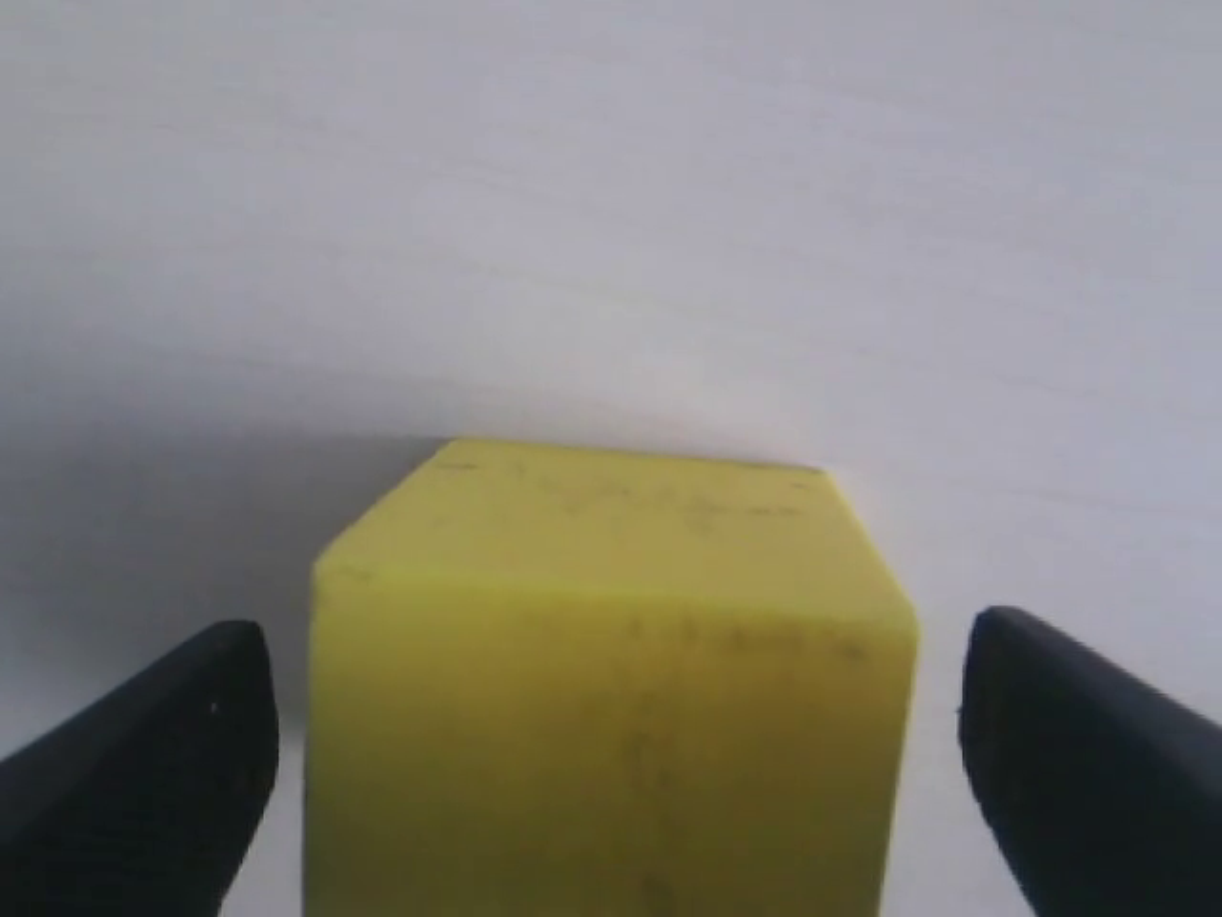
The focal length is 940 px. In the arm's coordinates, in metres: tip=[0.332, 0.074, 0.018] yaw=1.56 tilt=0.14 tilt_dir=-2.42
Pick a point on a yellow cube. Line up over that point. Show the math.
Yellow cube: pixel (611, 669)
Spot straight below the gripper: (619, 687)
Gap right in the picture: about 0.001 m
Gap up in the picture: about 0.014 m
Picture right, in the arm's axes = (cos(yaw), sin(yaw)) = (cos(1.56), sin(1.56)) = (0.011, 1.000)
Picture up, in the arm's axes = (-sin(yaw), cos(yaw)) = (-1.000, 0.011)
Move = gap right * picture right + gap up * picture up = 0.001 * (0.011, 1.000) + 0.014 * (-1.000, 0.011) = (-0.014, 0.001) m
Goal = tip + move = (0.332, 0.074) + (-0.014, 0.001) = (0.318, 0.075) m
Length of the move = sqrt((-0.014)^2 + 0.001^2) = 0.014 m
Already lined up (within 0.02 m)? 0.014 < 0.02, so yes
